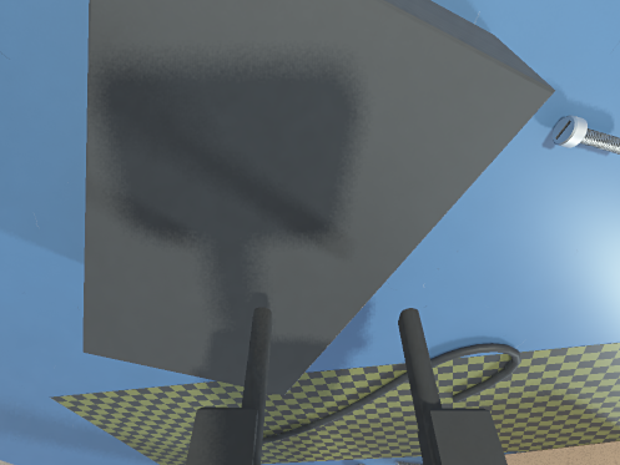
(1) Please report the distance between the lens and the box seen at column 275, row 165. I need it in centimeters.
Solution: 10.9
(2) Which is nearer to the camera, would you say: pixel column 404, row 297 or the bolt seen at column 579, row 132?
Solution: bolt seen at column 579, row 132
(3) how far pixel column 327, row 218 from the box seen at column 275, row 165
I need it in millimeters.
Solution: 25
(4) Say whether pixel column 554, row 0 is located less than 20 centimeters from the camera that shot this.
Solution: yes
